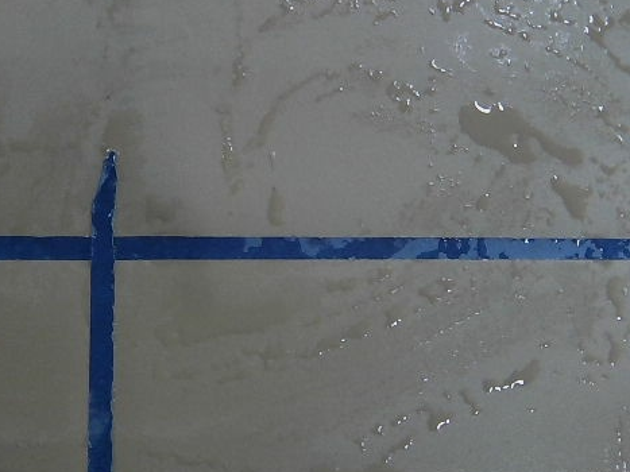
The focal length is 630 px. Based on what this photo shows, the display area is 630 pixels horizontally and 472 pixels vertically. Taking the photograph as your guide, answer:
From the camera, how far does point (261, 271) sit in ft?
0.901

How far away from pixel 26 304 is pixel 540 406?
9.12 inches

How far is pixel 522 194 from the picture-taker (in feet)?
0.965

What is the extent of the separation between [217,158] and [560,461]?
20.9 cm

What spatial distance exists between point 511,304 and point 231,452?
143 millimetres

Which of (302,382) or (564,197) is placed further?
(564,197)

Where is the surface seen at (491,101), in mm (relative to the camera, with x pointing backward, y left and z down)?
(-293, -82, -63)

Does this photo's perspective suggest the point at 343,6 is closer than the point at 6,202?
No

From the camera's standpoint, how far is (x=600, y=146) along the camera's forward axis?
301 millimetres

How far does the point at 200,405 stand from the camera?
10.58 inches

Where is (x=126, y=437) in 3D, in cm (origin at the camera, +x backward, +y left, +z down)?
(-26.4, 8.0, 8.5)

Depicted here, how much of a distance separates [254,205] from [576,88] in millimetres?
164

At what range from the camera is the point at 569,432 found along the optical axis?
293 mm

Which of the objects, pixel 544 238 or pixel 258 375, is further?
pixel 544 238

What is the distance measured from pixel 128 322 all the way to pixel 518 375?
0.579 ft

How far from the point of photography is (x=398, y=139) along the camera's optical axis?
28.6 cm

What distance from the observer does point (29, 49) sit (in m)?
0.264

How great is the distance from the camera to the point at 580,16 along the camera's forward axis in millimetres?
302

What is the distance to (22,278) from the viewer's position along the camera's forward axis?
26.0 centimetres

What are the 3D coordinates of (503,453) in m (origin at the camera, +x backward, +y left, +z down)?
(-0.288, -0.086, 0.100)

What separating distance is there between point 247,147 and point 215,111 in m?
0.021
